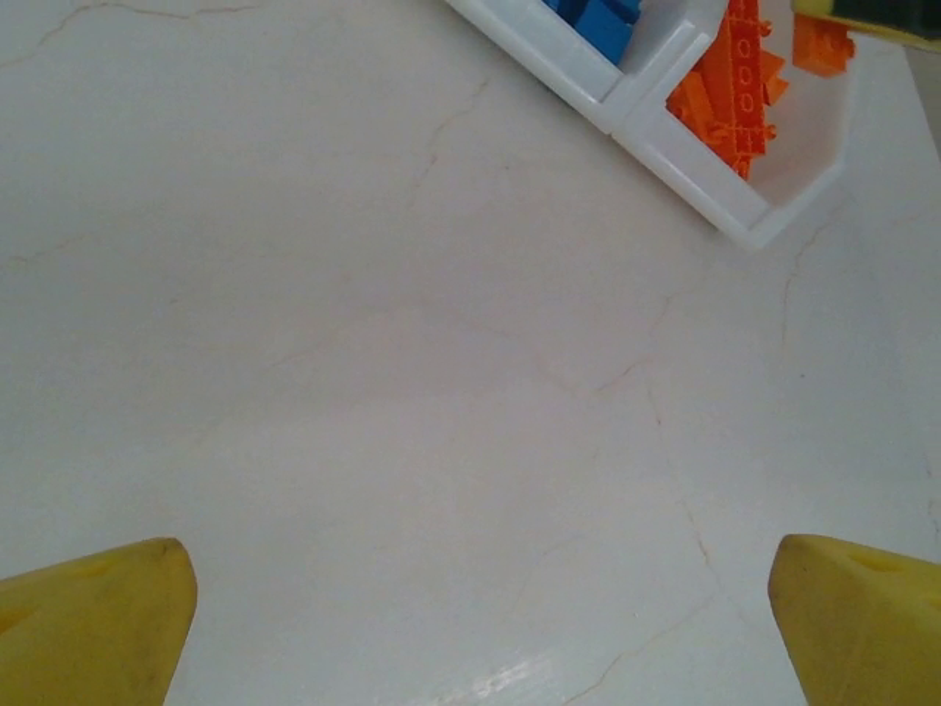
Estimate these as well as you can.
Along the gripper's forward direction, how far do the fingertips have left to the held brick in inches? Just the number. 8.9
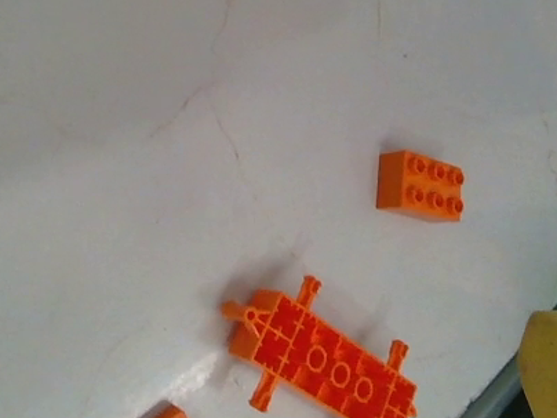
Along the gripper's forward direction, how far do the fingertips have left to the small brick in inches? Just the number. 7.2
